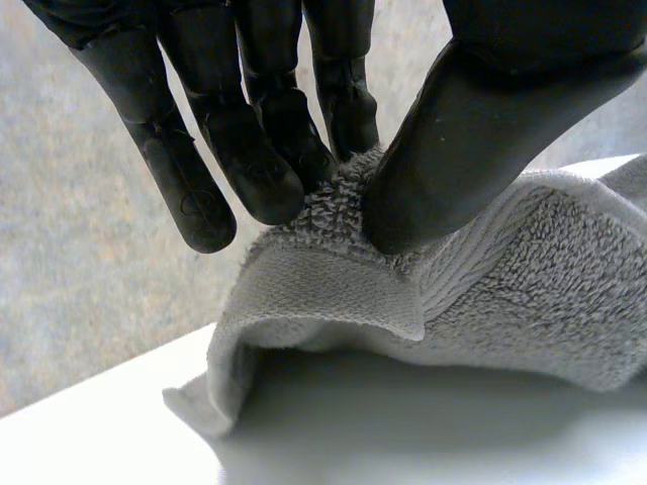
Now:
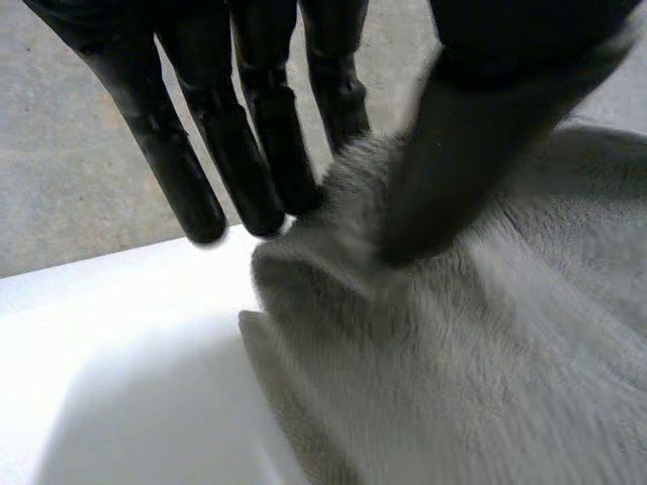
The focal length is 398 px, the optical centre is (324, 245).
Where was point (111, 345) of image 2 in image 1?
[140, 460]
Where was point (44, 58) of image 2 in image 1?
[50, 217]
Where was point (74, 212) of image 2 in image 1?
[86, 335]
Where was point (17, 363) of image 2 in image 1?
out of view
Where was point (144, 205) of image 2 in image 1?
[144, 317]
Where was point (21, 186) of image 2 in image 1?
[41, 323]
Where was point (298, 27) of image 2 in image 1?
hidden
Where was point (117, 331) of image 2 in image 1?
[143, 447]
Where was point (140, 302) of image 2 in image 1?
[155, 415]
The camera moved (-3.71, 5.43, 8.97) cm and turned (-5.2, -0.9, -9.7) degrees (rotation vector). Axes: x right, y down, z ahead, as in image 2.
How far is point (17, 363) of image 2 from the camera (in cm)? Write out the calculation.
Match in image 1: out of view, so can't triangulate
Depth ≈ 22.0 cm
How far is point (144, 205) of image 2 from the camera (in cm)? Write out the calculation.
Match in image 1: (144, 317)
Lens distortion: small
Corrected for the turn = (144, 317) rotated by (5.2, 0.9, 9.7) degrees = (147, 250)
Shift in y = 250 - 205 = 45 px
Pixels from centre = 250 - 245 = 5 px
Depth = (focal length * move down - pixels from centre * move ahead) / shift = (398 * 5.43 - 5 * 8.97) / 45 = (2161.14 - 44.85) / 45 = 2116.29 / 45 = 47.0 cm
